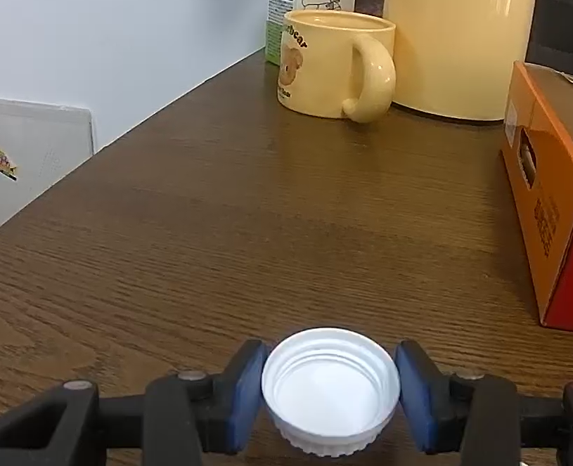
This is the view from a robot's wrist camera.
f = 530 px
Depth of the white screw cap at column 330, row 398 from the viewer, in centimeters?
about 12.8 centimetres
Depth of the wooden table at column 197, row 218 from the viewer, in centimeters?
about 28.5 centimetres
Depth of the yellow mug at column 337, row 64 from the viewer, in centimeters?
about 39.6 centimetres
